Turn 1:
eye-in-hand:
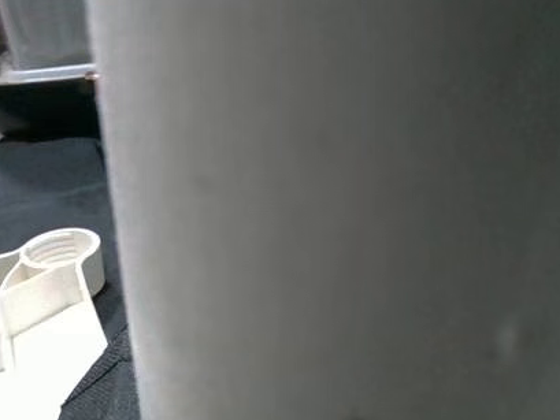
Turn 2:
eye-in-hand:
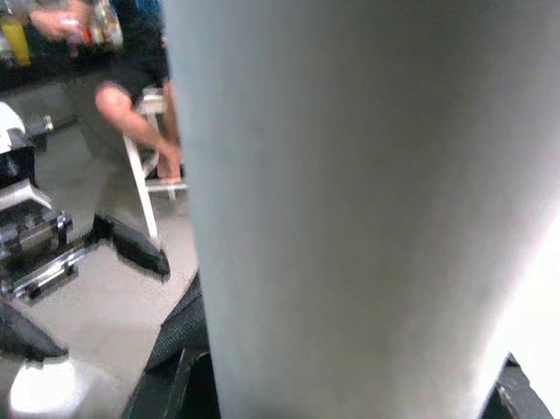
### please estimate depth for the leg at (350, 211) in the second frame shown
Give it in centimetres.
4.8 cm.

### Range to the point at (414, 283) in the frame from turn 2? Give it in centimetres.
5.0 cm.

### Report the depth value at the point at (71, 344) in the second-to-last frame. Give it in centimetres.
27.9 cm.

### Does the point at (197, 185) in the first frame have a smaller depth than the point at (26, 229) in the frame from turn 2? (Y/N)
Y.

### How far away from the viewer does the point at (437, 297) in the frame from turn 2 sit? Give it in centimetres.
5.0 cm.

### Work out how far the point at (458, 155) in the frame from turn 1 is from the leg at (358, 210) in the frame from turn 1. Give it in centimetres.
0.9 cm.

